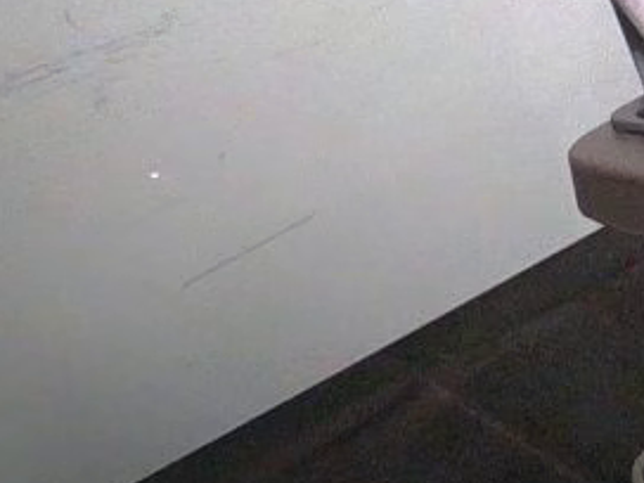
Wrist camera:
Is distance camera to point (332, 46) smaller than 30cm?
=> No.
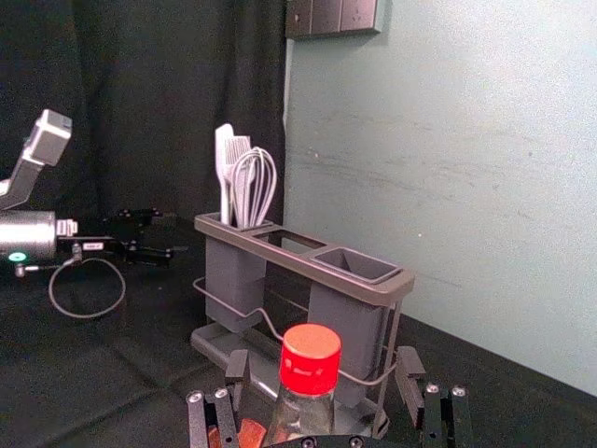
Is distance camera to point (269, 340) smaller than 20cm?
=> No.
